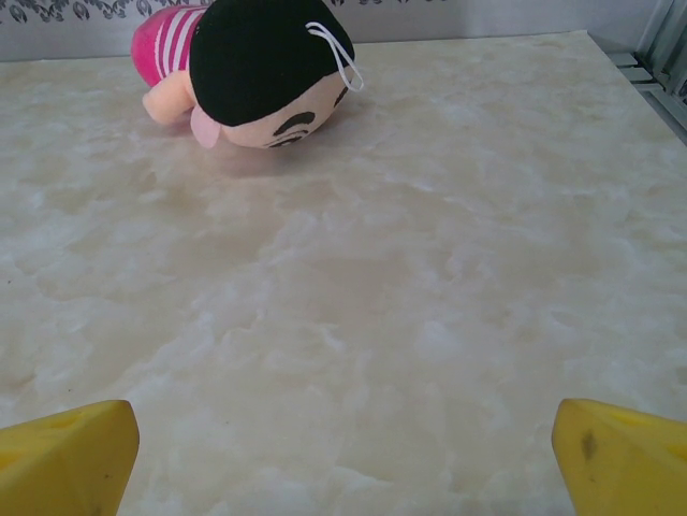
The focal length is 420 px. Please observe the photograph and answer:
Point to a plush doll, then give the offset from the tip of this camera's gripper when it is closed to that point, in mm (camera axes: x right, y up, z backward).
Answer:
[252, 70], offset (-54, 147, -151)

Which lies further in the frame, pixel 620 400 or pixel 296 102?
pixel 296 102

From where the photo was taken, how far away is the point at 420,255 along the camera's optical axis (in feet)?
0.76

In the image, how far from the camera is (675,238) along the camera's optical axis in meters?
0.23

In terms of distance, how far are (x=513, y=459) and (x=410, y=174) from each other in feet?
0.58

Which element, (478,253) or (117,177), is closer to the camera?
(478,253)

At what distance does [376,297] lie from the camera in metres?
0.22

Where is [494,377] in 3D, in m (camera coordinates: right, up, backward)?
(0.066, -0.051, -0.185)

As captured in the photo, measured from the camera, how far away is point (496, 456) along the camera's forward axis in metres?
0.16

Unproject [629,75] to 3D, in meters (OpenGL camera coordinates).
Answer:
(0.264, 0.172, -0.386)

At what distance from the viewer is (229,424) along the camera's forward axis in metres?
0.18

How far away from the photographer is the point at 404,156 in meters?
0.29

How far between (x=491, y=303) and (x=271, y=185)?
15.6 cm

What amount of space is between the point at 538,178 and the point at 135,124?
303 mm

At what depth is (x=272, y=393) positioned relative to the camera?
185 millimetres

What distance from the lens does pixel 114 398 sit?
0.623 feet

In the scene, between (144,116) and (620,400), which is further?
(144,116)

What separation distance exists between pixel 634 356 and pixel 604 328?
17 mm
